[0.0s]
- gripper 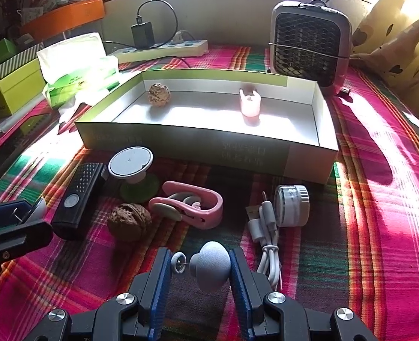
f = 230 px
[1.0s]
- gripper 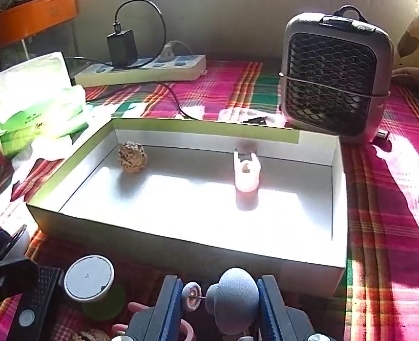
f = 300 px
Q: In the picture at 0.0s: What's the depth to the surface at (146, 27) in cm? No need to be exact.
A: 47 cm.
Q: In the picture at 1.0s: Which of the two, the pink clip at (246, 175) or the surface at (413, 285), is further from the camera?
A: The pink clip at (246, 175).
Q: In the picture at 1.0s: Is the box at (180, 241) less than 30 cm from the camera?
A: Yes.
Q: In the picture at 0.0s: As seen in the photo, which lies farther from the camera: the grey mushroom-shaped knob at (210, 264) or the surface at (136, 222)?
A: The surface at (136, 222).
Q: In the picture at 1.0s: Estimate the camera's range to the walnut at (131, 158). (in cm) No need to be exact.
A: 28 cm.
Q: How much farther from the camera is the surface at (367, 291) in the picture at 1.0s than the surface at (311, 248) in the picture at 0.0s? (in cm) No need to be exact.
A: 4 cm.
